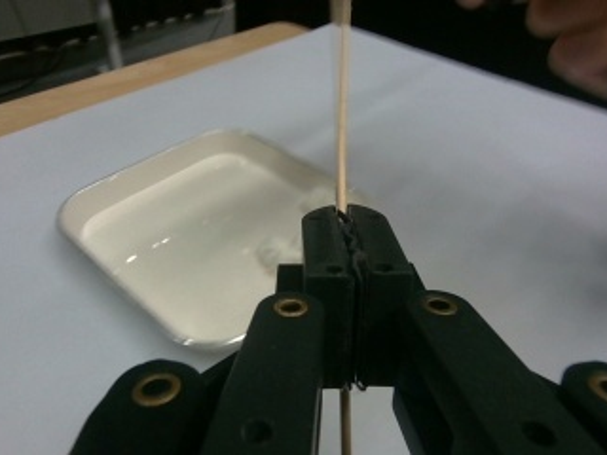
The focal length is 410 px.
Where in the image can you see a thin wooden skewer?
(340, 114)

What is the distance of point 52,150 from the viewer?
0.315m

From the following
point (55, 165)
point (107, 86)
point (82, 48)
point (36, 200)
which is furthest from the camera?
point (82, 48)

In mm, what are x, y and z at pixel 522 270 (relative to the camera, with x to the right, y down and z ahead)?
(138, 27, 260)

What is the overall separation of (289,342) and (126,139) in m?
0.316

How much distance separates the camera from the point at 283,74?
44.3 centimetres

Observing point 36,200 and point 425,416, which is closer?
point 425,416

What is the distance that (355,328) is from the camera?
8.2 centimetres

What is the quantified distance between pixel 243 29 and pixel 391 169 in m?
1.235

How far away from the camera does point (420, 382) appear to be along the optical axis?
0.228 feet

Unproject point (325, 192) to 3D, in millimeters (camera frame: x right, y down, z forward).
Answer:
(15, -24, 287)

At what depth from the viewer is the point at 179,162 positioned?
0.300m

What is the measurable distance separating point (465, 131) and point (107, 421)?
0.392 meters

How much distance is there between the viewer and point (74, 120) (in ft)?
1.144

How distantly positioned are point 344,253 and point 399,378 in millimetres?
27

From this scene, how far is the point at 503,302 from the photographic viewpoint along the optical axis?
0.240 meters

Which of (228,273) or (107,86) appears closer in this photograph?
(228,273)

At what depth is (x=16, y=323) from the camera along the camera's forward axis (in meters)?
0.206
